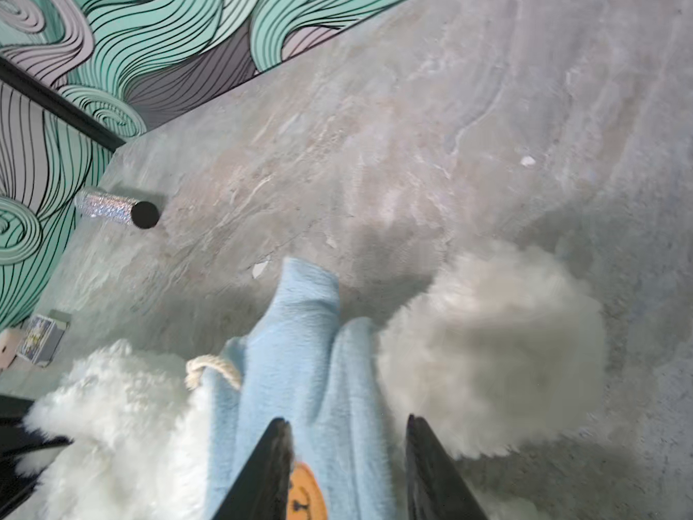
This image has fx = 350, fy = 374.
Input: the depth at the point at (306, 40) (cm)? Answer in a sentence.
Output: The camera is separated from the point at (306, 40) by 50.2 cm.
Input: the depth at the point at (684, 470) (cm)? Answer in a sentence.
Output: The camera is separated from the point at (684, 470) by 15.1 cm.
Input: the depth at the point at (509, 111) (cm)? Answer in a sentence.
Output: The camera is separated from the point at (509, 111) by 26.0 cm.
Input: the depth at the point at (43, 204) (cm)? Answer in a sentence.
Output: The camera is separated from the point at (43, 204) by 68.8 cm.
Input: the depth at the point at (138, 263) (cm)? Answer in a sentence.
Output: The camera is separated from the point at (138, 263) by 48.5 cm.
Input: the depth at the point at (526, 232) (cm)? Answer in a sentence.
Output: The camera is separated from the point at (526, 232) by 22.1 cm.
